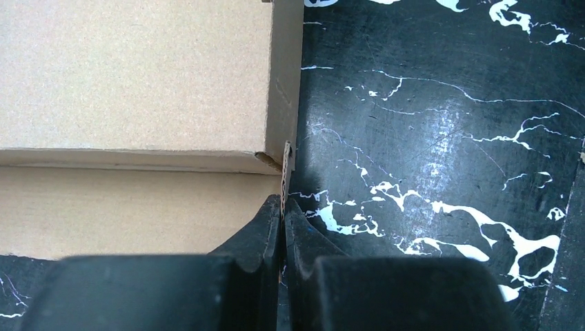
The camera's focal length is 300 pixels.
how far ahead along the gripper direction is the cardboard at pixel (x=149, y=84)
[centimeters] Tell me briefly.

2.5 centimeters along the approach axis.

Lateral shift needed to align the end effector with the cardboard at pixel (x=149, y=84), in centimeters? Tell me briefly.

Estimate: 5.6 centimeters left.

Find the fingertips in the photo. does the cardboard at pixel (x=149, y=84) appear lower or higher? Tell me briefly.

In the photo, the cardboard at pixel (x=149, y=84) appears higher than the fingertips.

